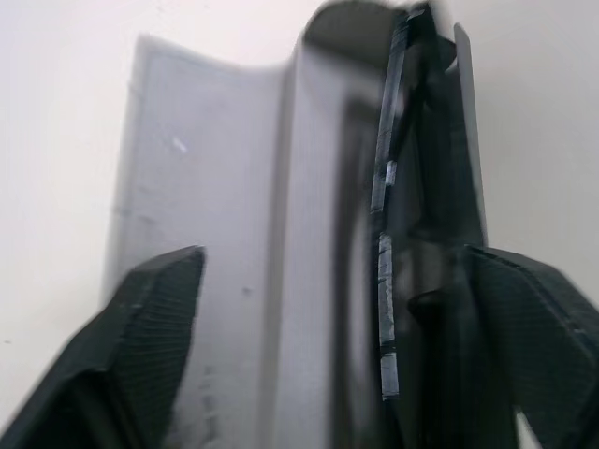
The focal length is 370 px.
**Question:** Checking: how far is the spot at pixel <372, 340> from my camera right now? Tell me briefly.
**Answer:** Somewhere near 9.8 centimeters.

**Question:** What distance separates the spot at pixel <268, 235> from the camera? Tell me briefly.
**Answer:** About 12.7 centimeters from the camera.

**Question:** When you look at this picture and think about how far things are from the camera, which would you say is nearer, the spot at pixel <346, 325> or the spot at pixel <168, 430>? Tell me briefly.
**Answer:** The spot at pixel <168, 430>, by the look of it.

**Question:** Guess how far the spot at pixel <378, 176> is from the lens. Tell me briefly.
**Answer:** Around 10.9 centimeters.

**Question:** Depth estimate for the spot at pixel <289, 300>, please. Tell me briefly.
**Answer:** About 11.1 centimeters.

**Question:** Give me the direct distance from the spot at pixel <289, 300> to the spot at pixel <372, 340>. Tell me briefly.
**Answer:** It's about 2.7 centimeters.

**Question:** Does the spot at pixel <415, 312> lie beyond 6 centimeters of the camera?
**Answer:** Yes.

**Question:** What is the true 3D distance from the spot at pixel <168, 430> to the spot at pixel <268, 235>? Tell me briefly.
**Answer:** Estimated: 6.8 centimeters.

